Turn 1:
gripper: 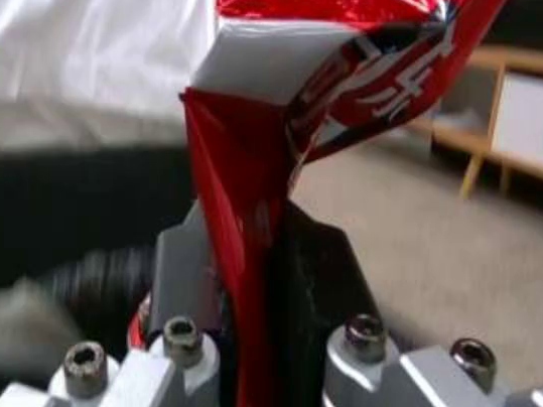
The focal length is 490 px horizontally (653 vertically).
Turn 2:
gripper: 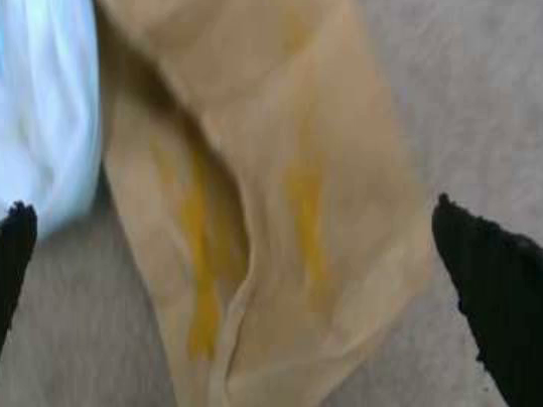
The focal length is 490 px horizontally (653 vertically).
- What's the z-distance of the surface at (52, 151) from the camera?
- 0.215 meters
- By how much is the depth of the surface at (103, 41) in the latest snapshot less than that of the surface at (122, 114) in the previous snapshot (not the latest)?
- 0.301 meters
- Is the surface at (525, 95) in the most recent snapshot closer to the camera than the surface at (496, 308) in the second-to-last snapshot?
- yes
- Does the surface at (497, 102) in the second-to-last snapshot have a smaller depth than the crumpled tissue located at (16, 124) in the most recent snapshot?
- no
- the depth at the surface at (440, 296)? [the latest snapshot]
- 0.252 meters
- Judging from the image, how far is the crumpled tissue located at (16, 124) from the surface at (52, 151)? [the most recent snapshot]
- 0.030 meters
